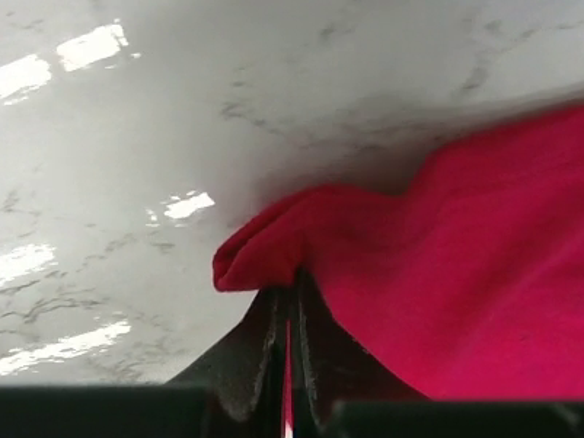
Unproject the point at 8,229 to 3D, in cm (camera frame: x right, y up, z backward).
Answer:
(-6.4, -0.2, -12.9)

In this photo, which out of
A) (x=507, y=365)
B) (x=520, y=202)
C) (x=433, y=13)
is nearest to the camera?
(x=433, y=13)

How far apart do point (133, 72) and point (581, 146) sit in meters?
0.098

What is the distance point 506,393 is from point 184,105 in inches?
6.46

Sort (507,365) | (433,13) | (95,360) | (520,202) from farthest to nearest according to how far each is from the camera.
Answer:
(507,365)
(95,360)
(520,202)
(433,13)

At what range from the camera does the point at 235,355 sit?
0.305 feet

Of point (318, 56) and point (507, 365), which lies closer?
point (318, 56)

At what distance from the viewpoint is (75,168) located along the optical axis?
0.119 m

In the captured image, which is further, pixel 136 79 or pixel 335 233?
pixel 335 233

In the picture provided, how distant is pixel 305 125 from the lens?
11.9 cm

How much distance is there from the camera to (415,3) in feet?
0.337

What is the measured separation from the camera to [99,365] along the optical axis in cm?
17.1

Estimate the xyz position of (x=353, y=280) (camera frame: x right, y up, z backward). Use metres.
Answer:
(0.016, -0.016, -0.151)

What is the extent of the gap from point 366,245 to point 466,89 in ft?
0.151

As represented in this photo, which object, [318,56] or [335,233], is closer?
[318,56]

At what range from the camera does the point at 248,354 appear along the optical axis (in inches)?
3.68

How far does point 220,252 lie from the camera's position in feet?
0.452

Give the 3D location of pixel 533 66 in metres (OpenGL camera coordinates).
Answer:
(0.049, 0.031, -0.115)

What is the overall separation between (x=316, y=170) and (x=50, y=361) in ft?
0.328

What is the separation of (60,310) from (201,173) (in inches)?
2.35

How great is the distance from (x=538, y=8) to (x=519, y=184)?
0.140ft

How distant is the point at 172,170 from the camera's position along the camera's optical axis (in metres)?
0.123

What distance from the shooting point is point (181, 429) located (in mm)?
33
